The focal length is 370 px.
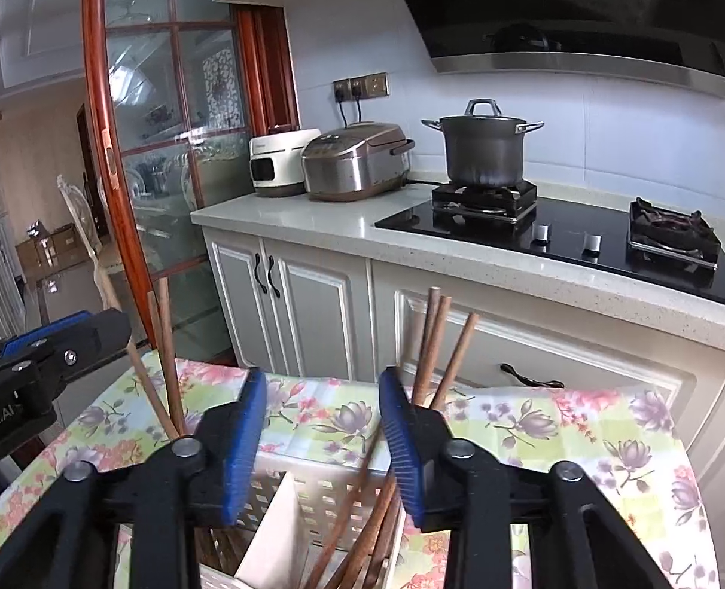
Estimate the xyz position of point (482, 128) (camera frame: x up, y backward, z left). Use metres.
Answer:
(0.350, -0.705, -0.264)

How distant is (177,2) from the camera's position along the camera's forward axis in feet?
3.29

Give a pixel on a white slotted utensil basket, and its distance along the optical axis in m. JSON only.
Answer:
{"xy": [295, 492], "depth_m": 0.206}

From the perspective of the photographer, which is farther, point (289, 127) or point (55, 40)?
point (55, 40)

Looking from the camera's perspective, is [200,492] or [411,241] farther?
[411,241]

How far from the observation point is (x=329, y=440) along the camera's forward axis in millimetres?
392

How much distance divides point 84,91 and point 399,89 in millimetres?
5125

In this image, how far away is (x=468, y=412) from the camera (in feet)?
1.37

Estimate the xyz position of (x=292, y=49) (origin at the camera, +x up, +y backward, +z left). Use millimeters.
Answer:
(1075, -1345, 279)

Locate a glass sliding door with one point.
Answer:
(163,133)

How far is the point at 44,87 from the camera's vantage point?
2.90 meters

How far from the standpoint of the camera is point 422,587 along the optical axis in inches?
9.06

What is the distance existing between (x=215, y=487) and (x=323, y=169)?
102.5cm

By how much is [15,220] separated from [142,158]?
469.1 cm

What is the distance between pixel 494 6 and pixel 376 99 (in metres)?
0.62

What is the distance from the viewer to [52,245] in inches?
156.16

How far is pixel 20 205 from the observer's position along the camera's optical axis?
344.0cm

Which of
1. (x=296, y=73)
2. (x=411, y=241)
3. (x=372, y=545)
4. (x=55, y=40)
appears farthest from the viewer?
(x=55, y=40)

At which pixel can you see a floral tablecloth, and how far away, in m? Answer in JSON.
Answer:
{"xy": [588, 432], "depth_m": 0.355}

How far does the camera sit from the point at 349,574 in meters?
0.17
